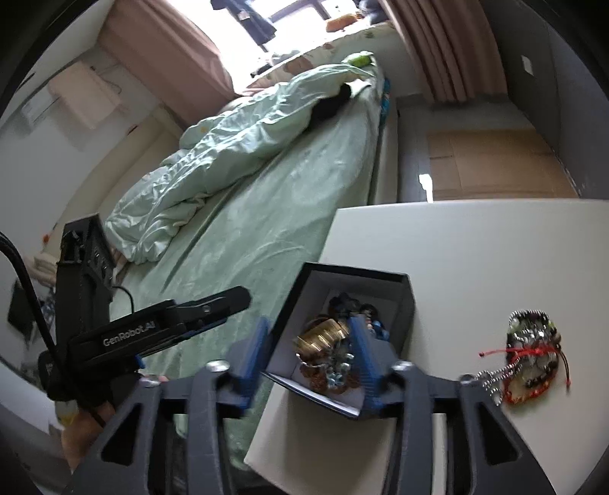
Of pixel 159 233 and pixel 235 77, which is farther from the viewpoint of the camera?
pixel 235 77

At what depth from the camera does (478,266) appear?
186 mm

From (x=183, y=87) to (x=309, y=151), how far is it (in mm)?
1816

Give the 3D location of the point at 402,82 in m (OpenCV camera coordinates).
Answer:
(0.617, -1.171, 1.100)

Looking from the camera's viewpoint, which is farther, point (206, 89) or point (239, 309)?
point (206, 89)

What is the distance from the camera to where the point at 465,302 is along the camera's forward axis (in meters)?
0.18

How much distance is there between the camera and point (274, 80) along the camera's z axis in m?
1.33

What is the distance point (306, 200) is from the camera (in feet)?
1.31

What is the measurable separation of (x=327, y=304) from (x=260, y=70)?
2294 millimetres

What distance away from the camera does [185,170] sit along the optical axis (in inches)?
32.98

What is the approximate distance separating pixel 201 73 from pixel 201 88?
175mm

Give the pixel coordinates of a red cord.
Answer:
(532, 350)

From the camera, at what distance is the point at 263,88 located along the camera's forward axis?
1.40m

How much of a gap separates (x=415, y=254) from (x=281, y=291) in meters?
0.17

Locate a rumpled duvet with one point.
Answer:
(236,133)

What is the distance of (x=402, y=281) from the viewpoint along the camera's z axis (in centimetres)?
16.4

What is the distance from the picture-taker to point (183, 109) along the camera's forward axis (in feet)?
5.19

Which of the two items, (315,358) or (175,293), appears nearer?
(315,358)

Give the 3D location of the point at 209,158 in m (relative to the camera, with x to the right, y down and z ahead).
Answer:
(-0.328, -0.346, 0.677)
